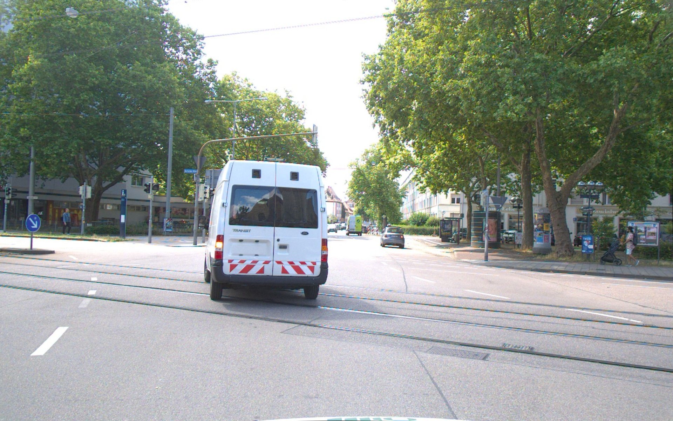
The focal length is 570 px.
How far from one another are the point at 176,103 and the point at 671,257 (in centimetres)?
3442

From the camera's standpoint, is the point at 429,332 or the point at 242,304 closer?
the point at 429,332

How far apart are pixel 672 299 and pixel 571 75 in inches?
589

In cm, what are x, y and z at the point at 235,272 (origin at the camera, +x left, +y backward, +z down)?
(167, -891, 99)

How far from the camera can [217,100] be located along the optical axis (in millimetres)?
48934

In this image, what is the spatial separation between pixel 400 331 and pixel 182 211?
73026mm

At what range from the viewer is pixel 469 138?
146 ft

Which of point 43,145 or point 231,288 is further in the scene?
point 43,145

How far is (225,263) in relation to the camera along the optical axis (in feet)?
29.1

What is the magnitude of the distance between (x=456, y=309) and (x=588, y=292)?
5287mm

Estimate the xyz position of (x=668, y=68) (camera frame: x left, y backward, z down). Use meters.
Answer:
(-13.94, -24.17, -5.65)

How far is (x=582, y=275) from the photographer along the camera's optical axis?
64.8 ft

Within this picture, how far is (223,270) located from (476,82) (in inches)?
749

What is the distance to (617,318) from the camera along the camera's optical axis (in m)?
9.23

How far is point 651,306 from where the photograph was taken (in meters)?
11.0

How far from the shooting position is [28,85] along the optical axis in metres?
40.7

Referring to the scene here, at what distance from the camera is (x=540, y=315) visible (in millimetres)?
9139

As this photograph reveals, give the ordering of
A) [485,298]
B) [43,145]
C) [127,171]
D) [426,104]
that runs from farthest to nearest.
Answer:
1. [127,171]
2. [43,145]
3. [426,104]
4. [485,298]

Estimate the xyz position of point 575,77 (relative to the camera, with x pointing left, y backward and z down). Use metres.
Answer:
(-10.30, -24.95, -5.44)

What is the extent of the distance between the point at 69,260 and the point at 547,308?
45.4ft

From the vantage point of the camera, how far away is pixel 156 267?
1584cm

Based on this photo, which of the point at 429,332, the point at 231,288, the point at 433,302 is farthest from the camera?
the point at 433,302
